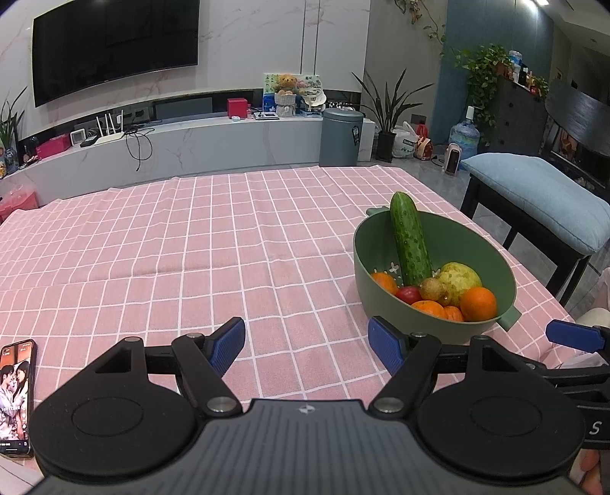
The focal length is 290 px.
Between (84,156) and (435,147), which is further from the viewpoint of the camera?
(435,147)

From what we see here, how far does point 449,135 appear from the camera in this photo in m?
2.107

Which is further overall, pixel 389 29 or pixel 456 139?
pixel 456 139

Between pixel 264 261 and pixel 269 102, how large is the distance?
1.727 m

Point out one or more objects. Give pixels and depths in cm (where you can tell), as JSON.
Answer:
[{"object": "bowl", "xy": [473, 236], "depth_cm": 33.0}, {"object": "cucumber", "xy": [410, 240], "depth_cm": 31.5}, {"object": "phone", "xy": [15, 396]}]

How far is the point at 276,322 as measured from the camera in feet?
0.991

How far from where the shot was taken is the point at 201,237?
1.386 feet

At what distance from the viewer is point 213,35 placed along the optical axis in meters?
1.342

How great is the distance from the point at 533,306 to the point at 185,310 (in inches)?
19.37

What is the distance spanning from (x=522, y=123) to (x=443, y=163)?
1163 mm

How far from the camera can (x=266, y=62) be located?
5.186ft

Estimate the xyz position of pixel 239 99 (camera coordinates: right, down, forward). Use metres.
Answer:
(-0.443, -1.021, 1.637)

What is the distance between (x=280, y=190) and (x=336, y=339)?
0.360 m

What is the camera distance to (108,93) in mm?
1311

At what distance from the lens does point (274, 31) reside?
57.04 inches

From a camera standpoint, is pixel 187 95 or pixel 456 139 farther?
pixel 456 139

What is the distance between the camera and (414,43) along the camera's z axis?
5.502ft

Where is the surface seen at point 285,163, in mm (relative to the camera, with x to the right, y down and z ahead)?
(-137, -607, 1813)
